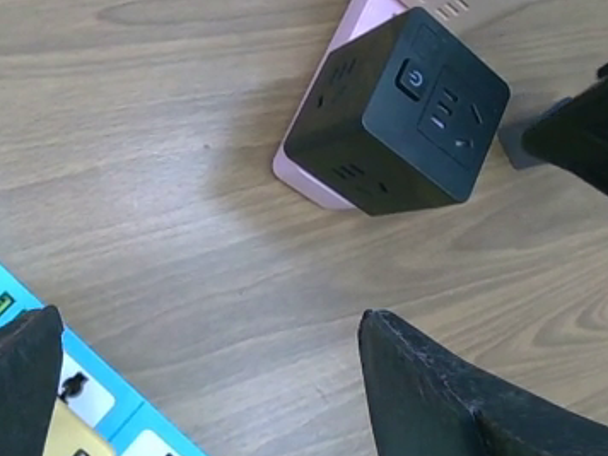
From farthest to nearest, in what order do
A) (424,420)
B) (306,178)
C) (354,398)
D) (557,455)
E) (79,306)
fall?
1. (354,398)
2. (306,178)
3. (79,306)
4. (424,420)
5. (557,455)

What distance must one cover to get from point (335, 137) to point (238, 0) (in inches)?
4.30

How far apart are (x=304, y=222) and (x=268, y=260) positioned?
0.089ft

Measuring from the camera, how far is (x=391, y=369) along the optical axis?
12.8cm

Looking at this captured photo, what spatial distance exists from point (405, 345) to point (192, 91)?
0.726 feet

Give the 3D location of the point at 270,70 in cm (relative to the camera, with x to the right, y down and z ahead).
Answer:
(-1.7, -7.7, 33.2)

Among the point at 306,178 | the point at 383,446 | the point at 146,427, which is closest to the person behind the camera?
the point at 383,446

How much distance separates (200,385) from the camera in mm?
300

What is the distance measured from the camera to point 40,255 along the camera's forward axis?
274 mm

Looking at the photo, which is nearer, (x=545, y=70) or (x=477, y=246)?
(x=477, y=246)

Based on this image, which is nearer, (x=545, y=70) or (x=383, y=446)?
(x=383, y=446)

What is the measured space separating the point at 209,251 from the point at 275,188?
0.047 metres

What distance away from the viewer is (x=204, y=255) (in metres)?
0.307

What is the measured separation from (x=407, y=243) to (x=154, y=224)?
136 millimetres

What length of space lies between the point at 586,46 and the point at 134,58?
28.6 centimetres

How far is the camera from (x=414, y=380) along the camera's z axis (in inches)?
4.40

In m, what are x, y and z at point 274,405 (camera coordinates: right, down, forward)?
(-0.015, 0.085, 0.316)

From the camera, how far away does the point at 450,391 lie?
0.096 metres

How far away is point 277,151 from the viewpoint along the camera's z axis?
0.319m

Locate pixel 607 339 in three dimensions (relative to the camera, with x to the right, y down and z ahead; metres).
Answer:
(0.181, 0.067, 0.418)

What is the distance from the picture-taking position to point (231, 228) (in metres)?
0.315

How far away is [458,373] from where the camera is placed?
0.106 metres
